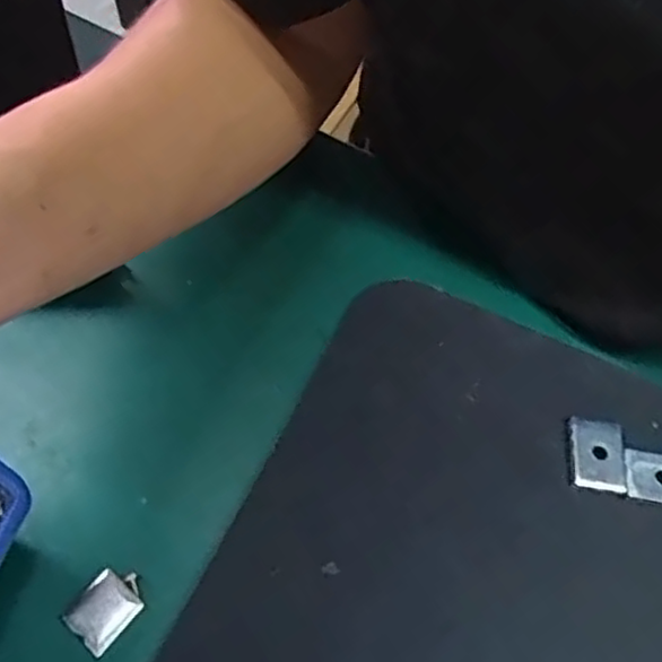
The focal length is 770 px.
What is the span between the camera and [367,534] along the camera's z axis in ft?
1.01

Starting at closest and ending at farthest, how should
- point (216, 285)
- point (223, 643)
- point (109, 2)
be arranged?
1. point (223, 643)
2. point (216, 285)
3. point (109, 2)

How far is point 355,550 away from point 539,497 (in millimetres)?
77

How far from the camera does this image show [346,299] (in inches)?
14.05

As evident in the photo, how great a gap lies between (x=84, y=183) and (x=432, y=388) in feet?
0.58

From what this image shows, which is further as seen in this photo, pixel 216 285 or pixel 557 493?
pixel 216 285

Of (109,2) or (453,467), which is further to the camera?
(109,2)

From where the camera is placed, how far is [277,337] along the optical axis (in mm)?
345

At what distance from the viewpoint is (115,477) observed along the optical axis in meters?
0.31

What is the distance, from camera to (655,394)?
346 millimetres

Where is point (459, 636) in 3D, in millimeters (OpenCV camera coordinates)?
(44, 108, 294)

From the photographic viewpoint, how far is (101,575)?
292mm

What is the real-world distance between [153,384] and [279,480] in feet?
0.23

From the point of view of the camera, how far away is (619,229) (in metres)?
0.29

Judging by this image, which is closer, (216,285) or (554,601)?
(554,601)

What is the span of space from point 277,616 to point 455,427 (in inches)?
4.14

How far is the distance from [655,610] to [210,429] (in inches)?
7.05

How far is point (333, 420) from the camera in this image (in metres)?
0.33

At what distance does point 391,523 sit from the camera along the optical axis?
1.025 feet

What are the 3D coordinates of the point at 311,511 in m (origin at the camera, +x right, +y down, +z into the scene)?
(-0.009, 0.070, 0.312)

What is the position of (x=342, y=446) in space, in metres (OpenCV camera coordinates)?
(0.004, 0.047, 0.326)

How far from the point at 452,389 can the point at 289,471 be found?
7.9 centimetres

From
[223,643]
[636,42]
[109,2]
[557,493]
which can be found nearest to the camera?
[636,42]
